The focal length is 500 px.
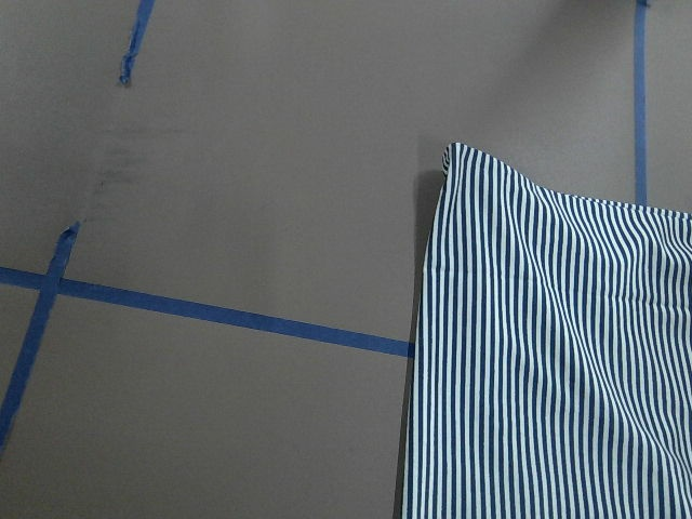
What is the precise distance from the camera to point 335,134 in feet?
1.207

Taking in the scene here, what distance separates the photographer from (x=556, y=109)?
1.314ft

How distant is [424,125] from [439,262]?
0.108m

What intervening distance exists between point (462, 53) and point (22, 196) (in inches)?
13.27

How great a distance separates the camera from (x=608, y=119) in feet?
1.329

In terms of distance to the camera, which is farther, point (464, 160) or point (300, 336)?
point (464, 160)

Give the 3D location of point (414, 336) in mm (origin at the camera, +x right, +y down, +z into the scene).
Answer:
(46, 50, 337)

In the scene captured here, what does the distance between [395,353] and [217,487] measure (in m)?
0.135

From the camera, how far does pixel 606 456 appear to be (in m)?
0.327

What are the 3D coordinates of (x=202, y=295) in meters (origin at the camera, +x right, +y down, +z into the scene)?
(-0.093, 0.022, 0.324)

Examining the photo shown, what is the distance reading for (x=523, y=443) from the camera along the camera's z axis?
1.062ft

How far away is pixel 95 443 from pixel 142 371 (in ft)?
0.155

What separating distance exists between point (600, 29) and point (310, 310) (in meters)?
0.348

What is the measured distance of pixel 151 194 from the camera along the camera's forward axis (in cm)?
33.7

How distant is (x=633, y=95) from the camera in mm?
414

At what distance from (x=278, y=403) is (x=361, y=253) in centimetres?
11.3

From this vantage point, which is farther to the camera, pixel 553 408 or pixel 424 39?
pixel 424 39

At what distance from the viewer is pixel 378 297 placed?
34.0 centimetres

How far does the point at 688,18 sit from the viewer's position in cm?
44.5

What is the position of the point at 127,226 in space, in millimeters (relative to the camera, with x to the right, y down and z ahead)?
(-144, -23, 329)
